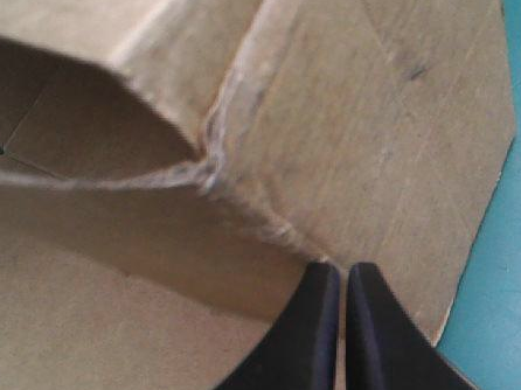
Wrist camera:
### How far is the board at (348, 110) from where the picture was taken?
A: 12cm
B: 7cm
A

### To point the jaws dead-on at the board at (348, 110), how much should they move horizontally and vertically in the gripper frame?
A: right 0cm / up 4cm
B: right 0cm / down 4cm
A

